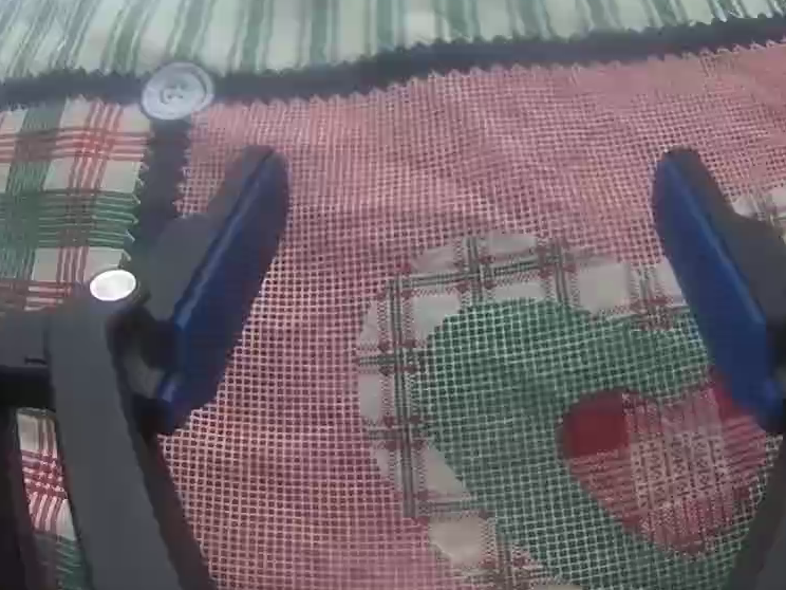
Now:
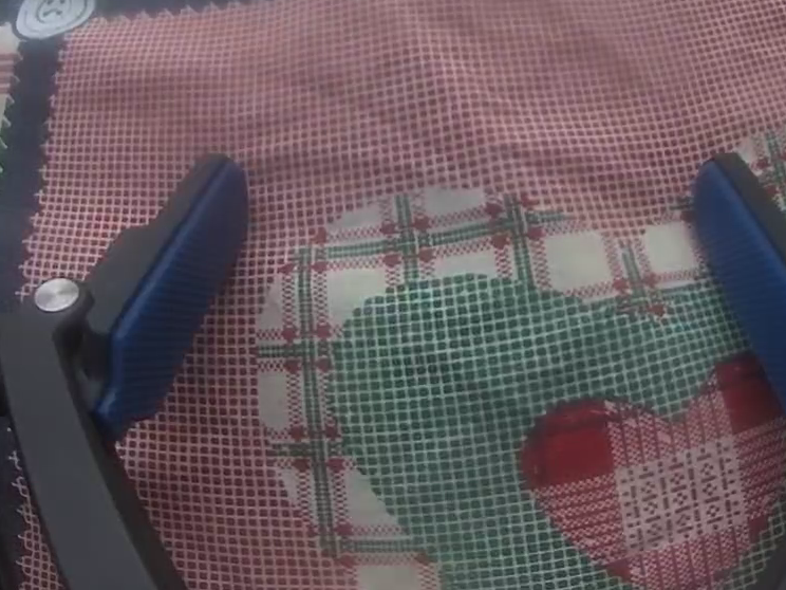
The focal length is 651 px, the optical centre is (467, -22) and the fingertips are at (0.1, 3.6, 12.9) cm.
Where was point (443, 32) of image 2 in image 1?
[503, 120]
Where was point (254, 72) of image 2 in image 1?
[354, 149]
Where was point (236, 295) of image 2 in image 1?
[341, 318]
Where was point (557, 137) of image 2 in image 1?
[591, 196]
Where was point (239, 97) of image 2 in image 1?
[342, 167]
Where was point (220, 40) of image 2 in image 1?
[325, 125]
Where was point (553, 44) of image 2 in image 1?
[588, 128]
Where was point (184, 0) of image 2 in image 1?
[292, 92]
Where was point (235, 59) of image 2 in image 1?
[338, 139]
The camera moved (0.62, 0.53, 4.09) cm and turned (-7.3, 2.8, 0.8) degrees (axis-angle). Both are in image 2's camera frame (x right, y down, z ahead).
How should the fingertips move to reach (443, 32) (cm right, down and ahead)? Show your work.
In image 1: (503, 120)
Lens distortion: small
Corrected for the turn = (503, 120) rotated by (7.3, -2.8, -0.8) degrees = (472, 35)
Parallax in x = 472 - 443 = 29 px
Pixels from centre = 472 - 467 = 5 px
Depth = (focal length * move right - pixels from centre * move ahead) / parallax = (651 * 0.62 - 5 * 4.09) / 29 = (403.62 - 20.45) / 29 = 383.17 / 29 = 13.2 cm
Right of the camera = (x - centre x) * depth / focal length = (443 - 467) * 13.2 / 651 = -0.5 cm
Down from the camera = (y - centre y) * depth / focal length = (32 - (-22)) * 13.2 / 651 = 1.1 cm
From the fingertips = (right, down, depth) - fingertips = (-0.5, 1.1, 13.2) - (0.1, 3.6, 12.9) = (-0.6, -2.5, 0.3) cm
Is that point where the fingertips would close? no
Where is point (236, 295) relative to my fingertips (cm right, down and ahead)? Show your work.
In image 1: (341, 318)
Lens distortion: too large to triangulate
Depth by eye ≈ 9.7 cm
Right of the camera ≈ -3.9 cm
Down from the camera ≈ 5.4 cm
From the fingertips = (right, down, depth) - fingertips = (-3.9, 5.4, 9.7) - (0.1, 3.6, 12.9) = (-4.0, 1.8, -3.2) cm
Is that point where the fingertips would close? maybe
